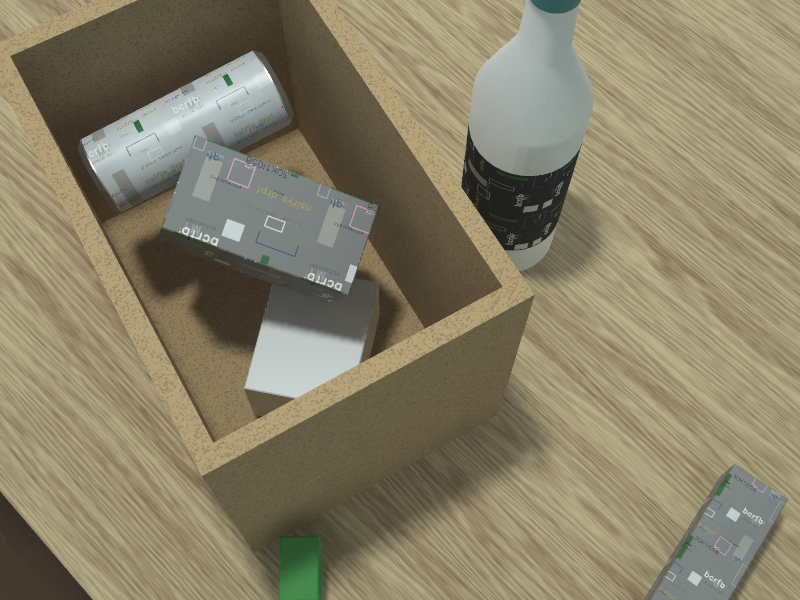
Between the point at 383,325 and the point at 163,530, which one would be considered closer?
the point at 163,530

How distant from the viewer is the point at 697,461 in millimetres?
767

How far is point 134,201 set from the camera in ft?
2.267

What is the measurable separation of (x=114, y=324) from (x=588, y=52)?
452 millimetres

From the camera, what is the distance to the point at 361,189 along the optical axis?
772 millimetres

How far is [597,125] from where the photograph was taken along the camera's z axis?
2.880 ft

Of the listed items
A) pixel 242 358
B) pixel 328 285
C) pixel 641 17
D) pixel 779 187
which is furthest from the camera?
pixel 641 17

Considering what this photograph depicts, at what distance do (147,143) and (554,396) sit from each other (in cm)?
34.1

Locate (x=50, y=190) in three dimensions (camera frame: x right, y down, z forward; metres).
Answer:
(-0.279, -0.087, 0.851)

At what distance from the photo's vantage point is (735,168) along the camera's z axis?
86.3cm

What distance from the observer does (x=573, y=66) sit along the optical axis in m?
0.627

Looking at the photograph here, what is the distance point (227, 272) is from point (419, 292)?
15.8 centimetres

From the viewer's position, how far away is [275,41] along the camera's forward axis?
760 mm

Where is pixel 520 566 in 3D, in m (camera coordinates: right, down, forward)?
(0.083, 0.184, 0.737)

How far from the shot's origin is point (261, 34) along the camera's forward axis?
0.745 meters

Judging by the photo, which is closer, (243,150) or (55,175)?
(55,175)

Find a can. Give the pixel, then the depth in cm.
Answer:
[173,124], 67.5 cm

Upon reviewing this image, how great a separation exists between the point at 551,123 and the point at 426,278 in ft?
0.469
